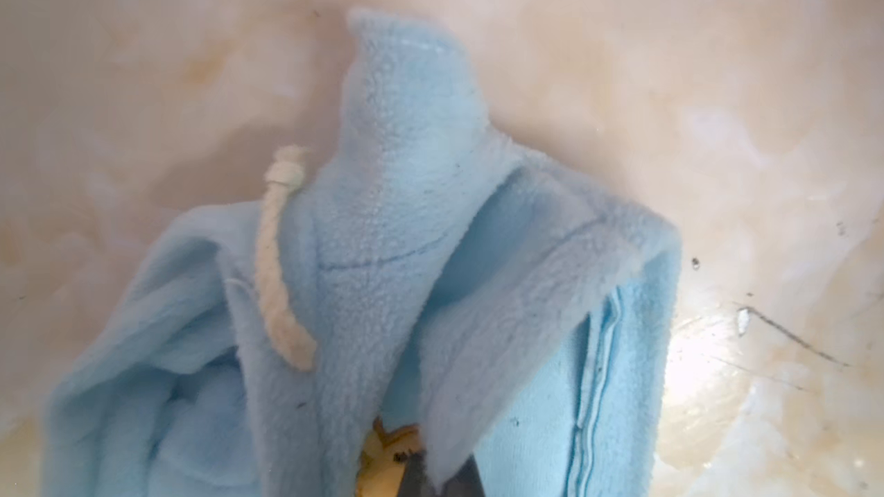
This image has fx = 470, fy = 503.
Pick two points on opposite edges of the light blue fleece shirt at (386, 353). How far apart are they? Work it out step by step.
Physical size ≈ 14.5 cm
Edge pixels: (112, 315), (660, 391)
Size in the image = sqrt((660 - 112)^2 + (391 - 315)^2) = 553 px
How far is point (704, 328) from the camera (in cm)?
13.6
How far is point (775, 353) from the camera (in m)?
0.136
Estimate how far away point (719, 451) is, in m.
0.139
